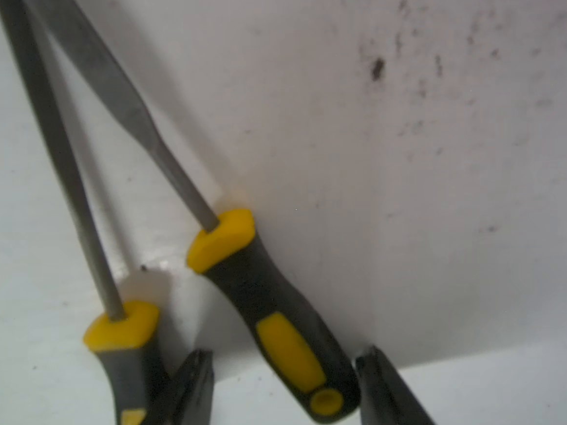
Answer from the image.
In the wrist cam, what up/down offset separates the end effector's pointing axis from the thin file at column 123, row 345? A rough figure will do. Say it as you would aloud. Two centimetres up
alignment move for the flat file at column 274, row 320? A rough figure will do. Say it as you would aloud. Zero centimetres to the left, then two centimetres up
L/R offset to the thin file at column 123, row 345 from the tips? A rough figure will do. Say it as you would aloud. Four centimetres to the left
